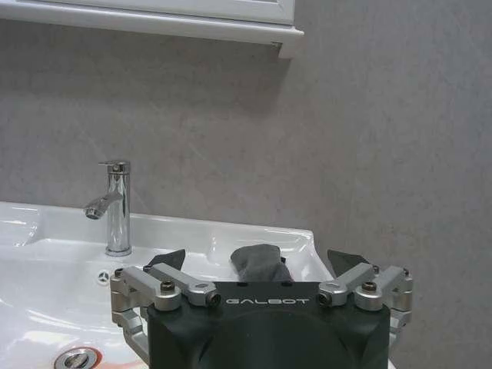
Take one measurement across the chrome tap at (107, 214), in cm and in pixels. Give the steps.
Real size: about 18.5 cm
Opposite edges: (106, 161), (108, 254)
Apparent size = sqrt((108 - 106)^2 + (254 - 161)^2) = 93 px
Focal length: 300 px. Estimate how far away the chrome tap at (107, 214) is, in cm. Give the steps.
Depth = focal length * real size / apparent size = 300 * 18.5 / 93 = 59.7 cm
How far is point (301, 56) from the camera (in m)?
0.61
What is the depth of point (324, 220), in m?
0.66
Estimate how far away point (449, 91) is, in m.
0.62
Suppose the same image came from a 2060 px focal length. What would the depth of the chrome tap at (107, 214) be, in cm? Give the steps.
Depth = focal length * real size / apparent size = 2060 * 18.5 / 93 = 409.8 cm
